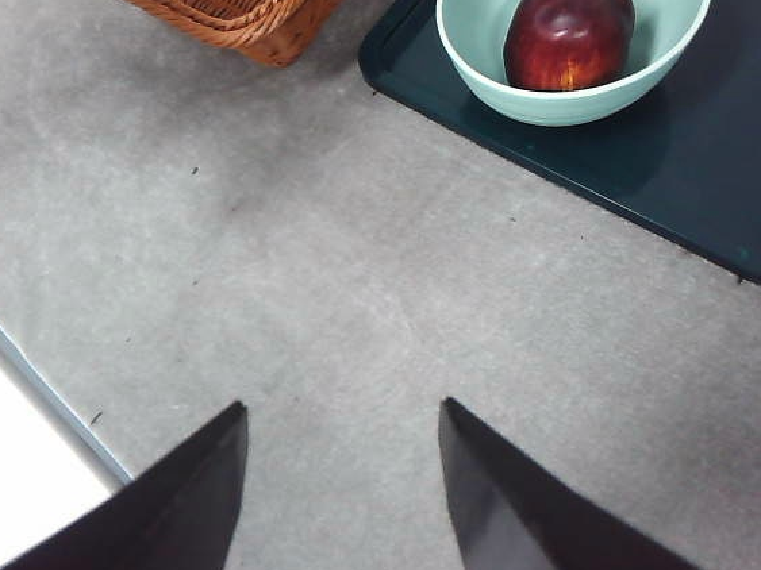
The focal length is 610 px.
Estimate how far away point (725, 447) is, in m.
0.250
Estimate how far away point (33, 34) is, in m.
0.482
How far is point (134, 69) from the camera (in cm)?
43.4
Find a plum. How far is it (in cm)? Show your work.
Location: (569, 27)
Edge pixels: (510, 27), (631, 27)
Apparent size = 631 − 510 = 121 px
Real size ≈ 5.4 cm
Distance from the camera = focal length × real size ÷ apparent size = 610 × 5.4 ÷ 121 = 27.2 cm
